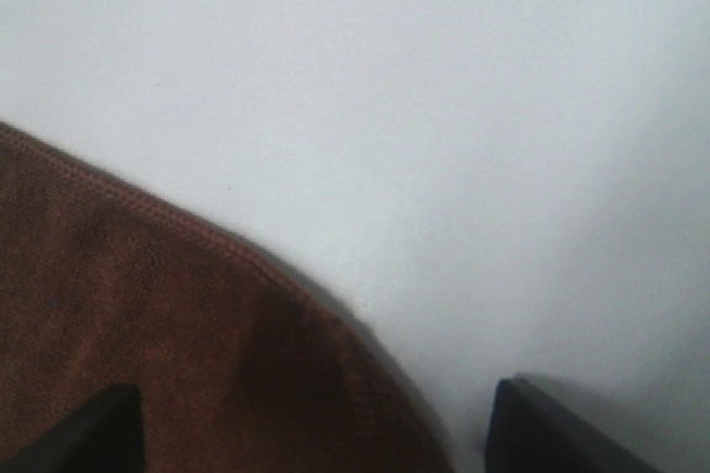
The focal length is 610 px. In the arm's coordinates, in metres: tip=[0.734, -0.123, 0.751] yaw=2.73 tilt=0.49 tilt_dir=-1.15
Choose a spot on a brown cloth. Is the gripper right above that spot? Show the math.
Brown cloth: pixel (297, 472)
Going straight down, the gripper lands at: (338, 411)
Gap right in the image ~ -0.010 m
Gap up in the image ~ -0.015 m
Image right, in the arm's axes = (cos(yaw), sin(yaw)) = (cos(2.73), sin(2.73)) = (-0.916, 0.400)
Image up, in the arm's axes = (-sin(yaw), cos(yaw)) = (-0.400, -0.916)
Move = gap right * image right + gap up * image up = -0.010 * (-0.916, 0.400) + (-0.015) * (-0.400, -0.916) = (0.015, 0.010) m
Goal = tip + move = (0.734, -0.123) + (0.015, 0.010) = (0.749, -0.113) m
Length of the move = sqrt(0.015**2 + 0.010**2) = 0.018 m
Lined up (within 0.02 m)? 0.018 < 0.02, so yes
